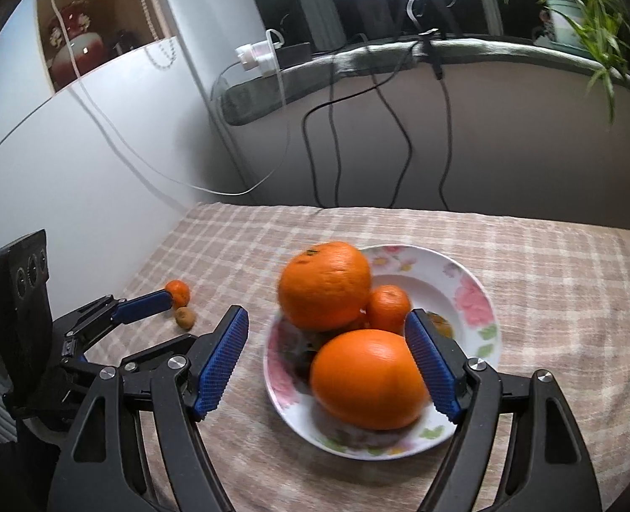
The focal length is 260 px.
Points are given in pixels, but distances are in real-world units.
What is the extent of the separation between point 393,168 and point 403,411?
1.304ft

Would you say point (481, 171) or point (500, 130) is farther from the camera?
point (481, 171)

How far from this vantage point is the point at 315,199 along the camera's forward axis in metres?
0.567

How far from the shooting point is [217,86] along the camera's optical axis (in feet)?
1.628

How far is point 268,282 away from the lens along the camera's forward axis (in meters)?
0.301

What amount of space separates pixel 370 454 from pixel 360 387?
5.0 cm

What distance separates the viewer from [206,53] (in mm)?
440

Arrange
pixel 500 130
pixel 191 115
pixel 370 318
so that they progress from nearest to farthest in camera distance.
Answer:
pixel 370 318 < pixel 500 130 < pixel 191 115

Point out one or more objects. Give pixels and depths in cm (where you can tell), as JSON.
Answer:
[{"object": "flowered plate", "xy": [470, 297], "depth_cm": 17.4}, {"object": "white cabinet", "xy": [70, 167]}, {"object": "brownish fruit", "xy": [442, 325]}, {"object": "small tangerine", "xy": [387, 307], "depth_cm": 18.7}, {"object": "loose tangerine", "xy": [177, 292], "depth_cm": 30.6}, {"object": "tiny brown fruit", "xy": [185, 318], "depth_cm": 28.0}]

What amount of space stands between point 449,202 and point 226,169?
0.515 metres

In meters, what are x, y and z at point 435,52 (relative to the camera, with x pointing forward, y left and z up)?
(0.232, -0.155, 0.263)

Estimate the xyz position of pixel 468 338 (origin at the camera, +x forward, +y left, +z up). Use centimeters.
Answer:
(16.0, -11.2, -6.2)

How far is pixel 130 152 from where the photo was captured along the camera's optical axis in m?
0.382

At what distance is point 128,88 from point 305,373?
0.571 m

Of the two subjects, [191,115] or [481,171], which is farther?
[191,115]

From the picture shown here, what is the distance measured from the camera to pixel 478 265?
221mm

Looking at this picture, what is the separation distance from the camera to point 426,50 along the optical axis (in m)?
0.240

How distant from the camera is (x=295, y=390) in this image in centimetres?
17.5
